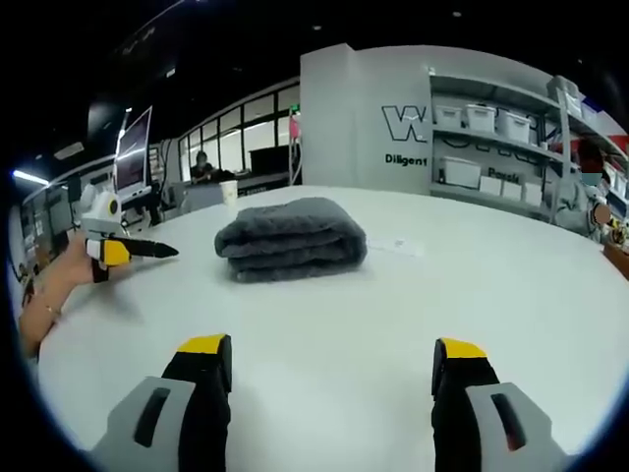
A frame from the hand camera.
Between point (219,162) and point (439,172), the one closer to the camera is point (439,172).
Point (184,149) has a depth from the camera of 5.0 meters.
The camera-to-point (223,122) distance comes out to 4.0 meters.
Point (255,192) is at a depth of 2.3 meters.
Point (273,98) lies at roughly 3.2 meters from the camera.
